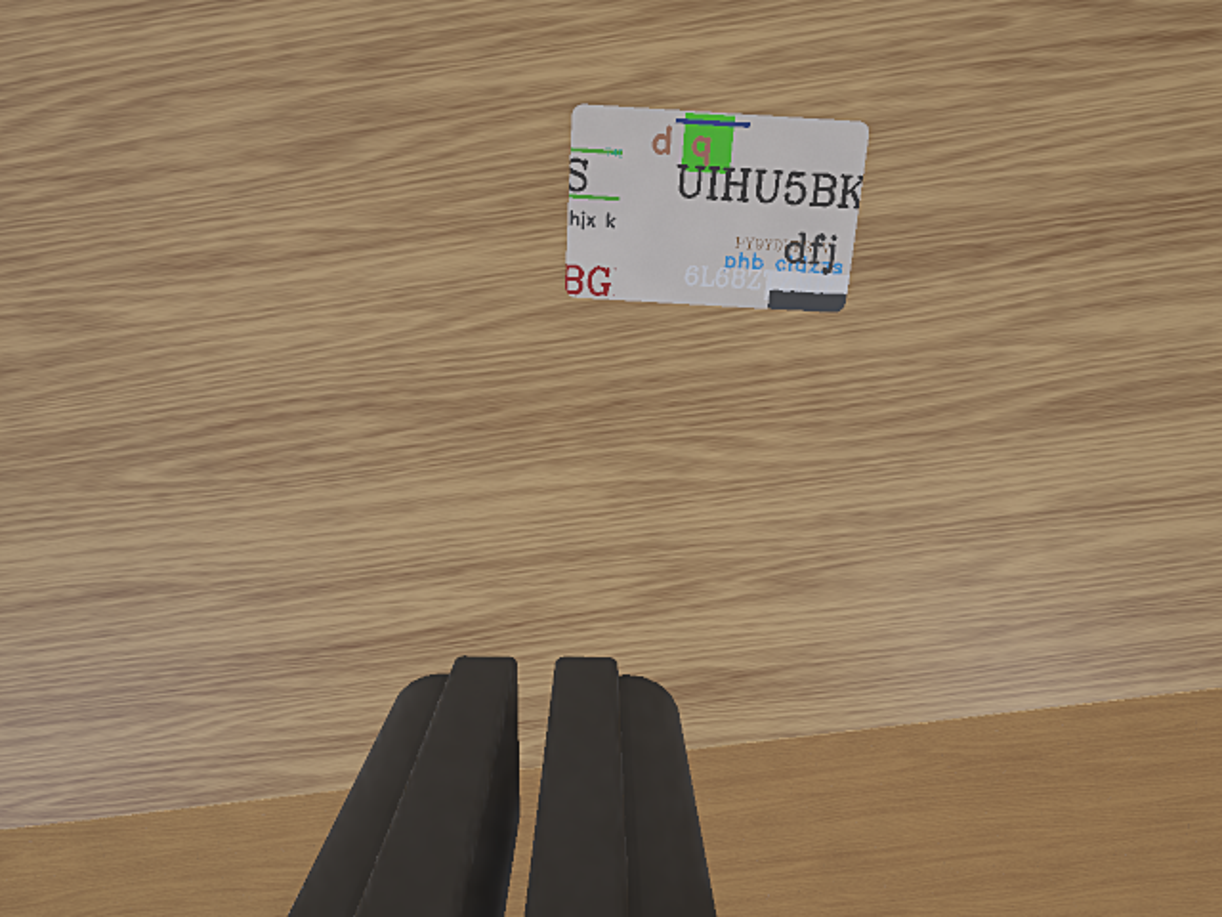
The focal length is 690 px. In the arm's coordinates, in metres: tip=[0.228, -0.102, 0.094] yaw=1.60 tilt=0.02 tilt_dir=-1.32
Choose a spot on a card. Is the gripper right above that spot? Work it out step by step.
Card: pixel (713, 207)
Going straight down, the gripper lands at: (588, 433)
Offset right in the picture ~ 0.036 m
Offset up in the picture ~ 0.069 m
Picture right, in the arm's axes = (cos(yaw), sin(yaw)) = (cos(1.60), sin(1.60)) = (-0.029, 1.000)
Picture up, in the arm's axes = (-sin(yaw), cos(yaw)) = (-1.000, -0.029)
Move = offset right * picture right + offset up * picture up = 0.036 * (-0.029, 1.000) + 0.069 * (-1.000, -0.029) = (-0.070, 0.034) m
Goal = tip + move = (0.228, -0.102) + (-0.070, 0.034) = (0.158, -0.068) m
Length of the move = sqrt((-0.070)**2 + 0.034**2) = 0.078 m
Lined up (within 0.02 m)? 0.078 >= 0.02, so no
